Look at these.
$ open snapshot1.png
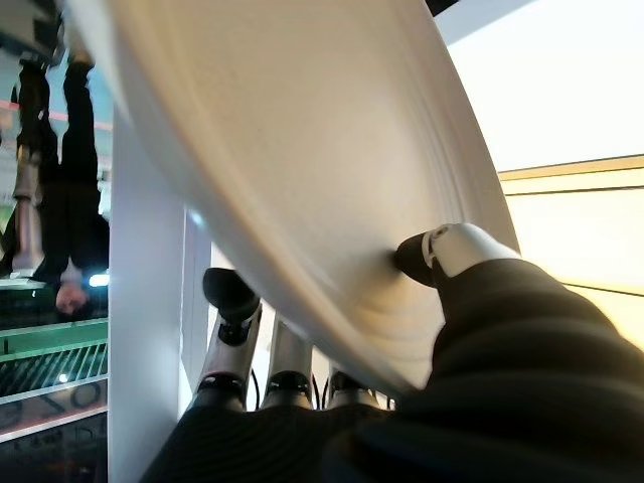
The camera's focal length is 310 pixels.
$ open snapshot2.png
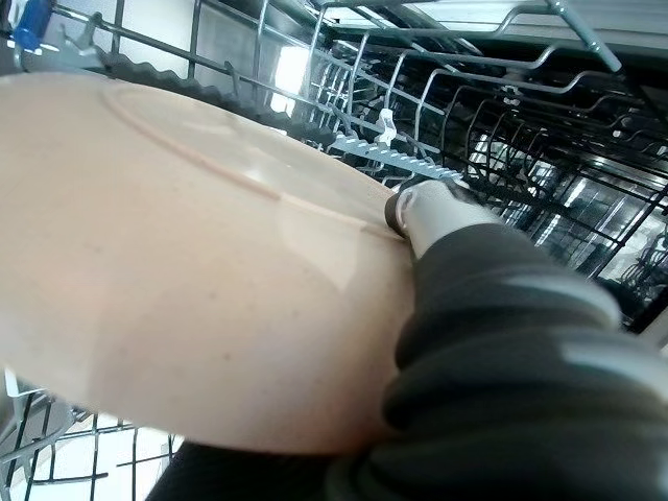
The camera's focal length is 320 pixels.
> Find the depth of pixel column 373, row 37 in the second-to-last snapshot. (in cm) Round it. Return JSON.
{"result_cm": 14}
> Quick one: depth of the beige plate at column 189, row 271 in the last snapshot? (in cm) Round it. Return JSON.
{"result_cm": 6}
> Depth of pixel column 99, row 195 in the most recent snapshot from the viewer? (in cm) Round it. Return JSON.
{"result_cm": 6}
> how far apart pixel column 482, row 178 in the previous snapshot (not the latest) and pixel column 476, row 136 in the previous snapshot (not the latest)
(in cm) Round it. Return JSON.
{"result_cm": 2}
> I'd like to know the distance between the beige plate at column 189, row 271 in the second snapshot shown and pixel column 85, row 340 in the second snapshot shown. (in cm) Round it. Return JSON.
{"result_cm": 2}
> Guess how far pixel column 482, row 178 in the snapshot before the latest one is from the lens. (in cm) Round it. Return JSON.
{"result_cm": 16}
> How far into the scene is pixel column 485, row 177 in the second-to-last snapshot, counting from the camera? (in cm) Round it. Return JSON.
{"result_cm": 16}
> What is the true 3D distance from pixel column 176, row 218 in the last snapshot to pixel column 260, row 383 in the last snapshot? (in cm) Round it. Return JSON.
{"result_cm": 4}
